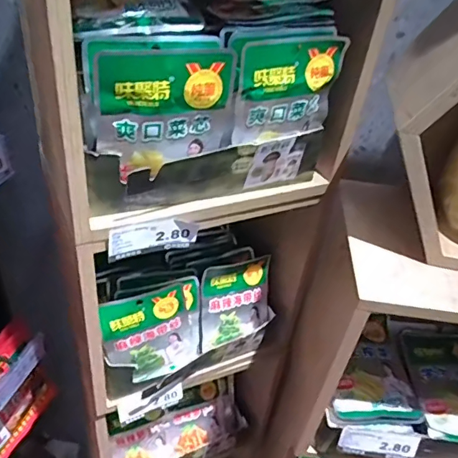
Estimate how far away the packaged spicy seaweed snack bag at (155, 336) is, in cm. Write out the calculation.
Edge pixels: (107, 364), (197, 278)
Physical size ≈ 15.7 cm
Apparent size = √((197 − 107)² + (364 − 278)²) = 124 px
Focal length ≈ 470 px
Depth = focal length × physical size ÷ apparent size = 470 × 15.7 ÷ 124 = 59.5 cm
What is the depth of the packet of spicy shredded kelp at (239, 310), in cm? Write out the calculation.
Edge pixels: (268, 256), (202, 352)
Physical size ≈ 16.3 cm
Apparent size = √((268 − 202)² + (352 − 256)²) = 116 px
Depth = focal length × physical size ÷ apparent size = 470 × 16.3 ÷ 116 = 66.0 cm
